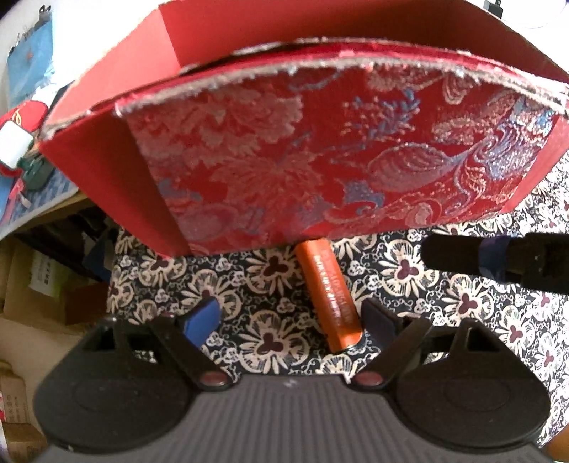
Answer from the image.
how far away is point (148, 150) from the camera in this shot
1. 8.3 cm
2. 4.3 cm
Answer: 1.
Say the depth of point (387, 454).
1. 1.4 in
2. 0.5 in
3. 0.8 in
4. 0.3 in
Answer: 1.
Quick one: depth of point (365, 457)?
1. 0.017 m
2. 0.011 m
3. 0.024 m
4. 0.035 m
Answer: 4.
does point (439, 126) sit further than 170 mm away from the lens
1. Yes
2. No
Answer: 2.
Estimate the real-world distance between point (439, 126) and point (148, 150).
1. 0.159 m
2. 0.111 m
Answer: 2.
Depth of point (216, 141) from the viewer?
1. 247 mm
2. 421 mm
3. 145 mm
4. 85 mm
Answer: 4.
